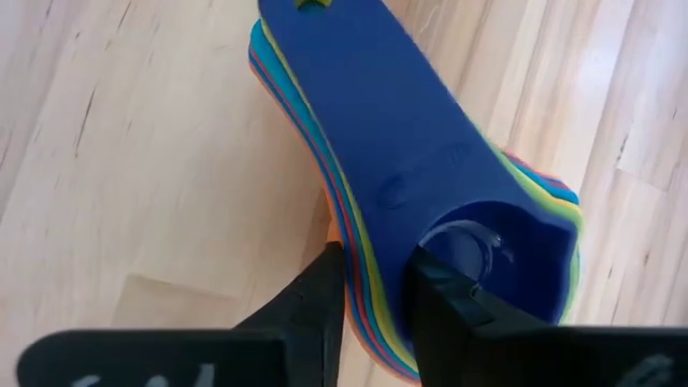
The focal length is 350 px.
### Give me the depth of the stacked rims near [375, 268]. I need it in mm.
90

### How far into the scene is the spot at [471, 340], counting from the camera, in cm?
6.1

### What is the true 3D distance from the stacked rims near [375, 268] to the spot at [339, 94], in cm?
4.6

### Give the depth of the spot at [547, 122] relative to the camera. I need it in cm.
18.6

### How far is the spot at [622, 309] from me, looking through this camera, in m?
0.209

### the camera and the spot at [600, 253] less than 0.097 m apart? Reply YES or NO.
NO.

